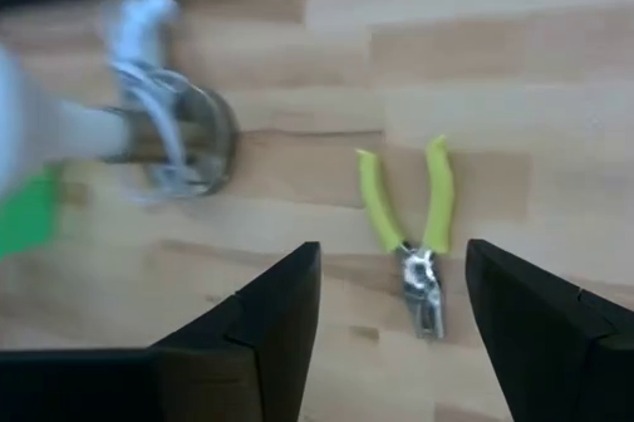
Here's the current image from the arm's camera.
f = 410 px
<question>How far back from the lens is the bulb at pixel (14, 113)?
[A] 433 mm [B] 199 mm [C] 941 mm</question>
<answer>B</answer>
<question>is the pliers at pixel (419, 271) more right than the gripper fingers
[A] Yes [B] No</question>
<answer>A</answer>
<question>How far left/right must the TCP travel to sit in line with the bulb at pixel (14, 113)?
[A] right: 181 mm [B] left: 181 mm</question>
<answer>B</answer>
<question>what's the forward distance to the pliers at pixel (419, 271) from the fingertips along the approach axis
[A] 287 mm [B] 153 mm</question>
<answer>B</answer>
<question>To line the tool tip up with the bulb at pixel (14, 113), do you move up or down in the image?
[A] up [B] down</question>
<answer>A</answer>
